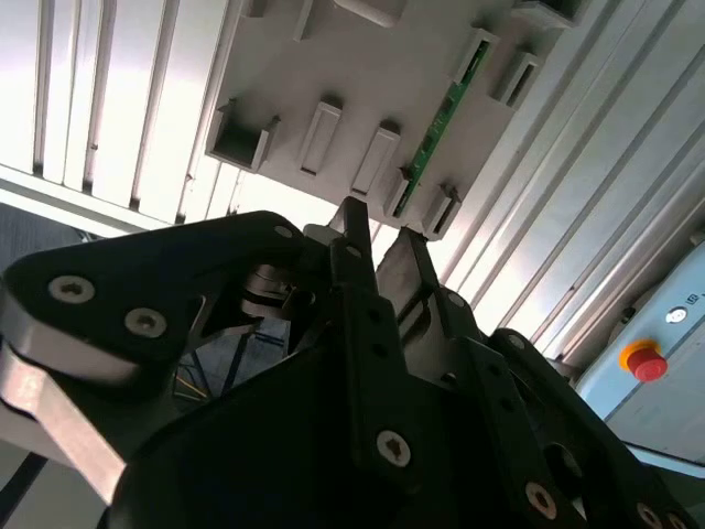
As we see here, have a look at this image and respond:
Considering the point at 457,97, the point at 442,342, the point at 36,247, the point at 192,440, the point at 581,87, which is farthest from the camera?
the point at 36,247

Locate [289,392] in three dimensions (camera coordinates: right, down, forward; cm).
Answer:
(-1.1, 2.3, 7.6)

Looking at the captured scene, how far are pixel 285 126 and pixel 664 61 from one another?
0.916ft

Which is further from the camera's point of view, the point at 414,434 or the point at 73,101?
the point at 73,101

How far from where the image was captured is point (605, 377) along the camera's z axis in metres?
0.408

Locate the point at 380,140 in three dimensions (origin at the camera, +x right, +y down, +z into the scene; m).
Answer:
(0.022, -0.090, 0.325)

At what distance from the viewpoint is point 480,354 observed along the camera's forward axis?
3.83 inches

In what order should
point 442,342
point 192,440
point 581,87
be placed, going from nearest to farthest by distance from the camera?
point 192,440, point 442,342, point 581,87

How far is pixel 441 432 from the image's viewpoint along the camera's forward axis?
0.271 feet

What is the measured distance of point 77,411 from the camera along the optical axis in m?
0.065

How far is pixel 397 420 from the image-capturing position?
71 mm

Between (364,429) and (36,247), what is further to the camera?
(36,247)

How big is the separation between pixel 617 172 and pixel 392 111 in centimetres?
19.2

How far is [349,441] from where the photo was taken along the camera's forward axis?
0.068m

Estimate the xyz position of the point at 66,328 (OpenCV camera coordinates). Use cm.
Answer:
(-4.3, 1.0, 6.5)

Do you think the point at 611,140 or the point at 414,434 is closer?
the point at 414,434

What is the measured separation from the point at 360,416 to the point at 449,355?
0.132 feet

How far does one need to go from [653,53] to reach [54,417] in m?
0.396

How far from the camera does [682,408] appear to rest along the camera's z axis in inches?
17.38

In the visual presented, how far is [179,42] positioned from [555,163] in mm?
301

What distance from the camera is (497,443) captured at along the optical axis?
0.075m

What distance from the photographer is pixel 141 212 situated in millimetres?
376

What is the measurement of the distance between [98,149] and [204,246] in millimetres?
318
